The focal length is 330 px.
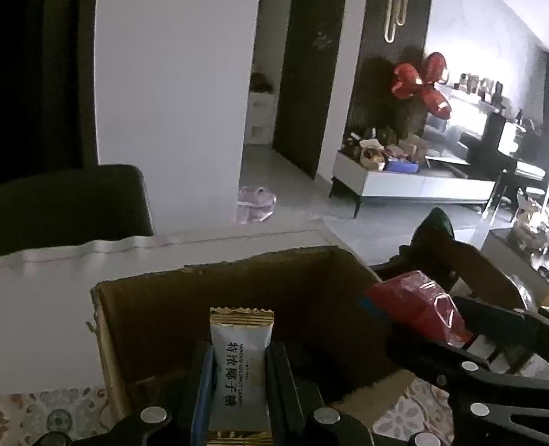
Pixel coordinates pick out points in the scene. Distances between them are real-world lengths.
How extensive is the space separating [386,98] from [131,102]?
203.9cm

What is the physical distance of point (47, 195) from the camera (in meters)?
0.49

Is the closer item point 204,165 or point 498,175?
point 204,165

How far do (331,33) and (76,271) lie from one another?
9.084ft

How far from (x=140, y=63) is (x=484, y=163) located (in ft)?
11.46

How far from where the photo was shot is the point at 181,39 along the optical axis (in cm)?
105.9

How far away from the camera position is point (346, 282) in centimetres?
32.1

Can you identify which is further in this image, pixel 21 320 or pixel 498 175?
pixel 498 175

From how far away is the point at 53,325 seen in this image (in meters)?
0.35

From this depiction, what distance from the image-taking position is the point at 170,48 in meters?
1.06

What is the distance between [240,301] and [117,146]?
3.558 ft

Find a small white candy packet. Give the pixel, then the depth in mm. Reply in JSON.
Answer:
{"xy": [242, 367], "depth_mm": 110}

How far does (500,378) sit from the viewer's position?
96 mm

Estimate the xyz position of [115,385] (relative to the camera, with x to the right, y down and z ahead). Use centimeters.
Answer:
(-9.6, 9.7, 16.8)

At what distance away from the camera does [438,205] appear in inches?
114.81

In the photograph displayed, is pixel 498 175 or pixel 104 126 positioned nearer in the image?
pixel 104 126

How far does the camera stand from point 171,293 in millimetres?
257

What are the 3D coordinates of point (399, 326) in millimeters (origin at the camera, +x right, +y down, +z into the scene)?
(60, 47, 144)
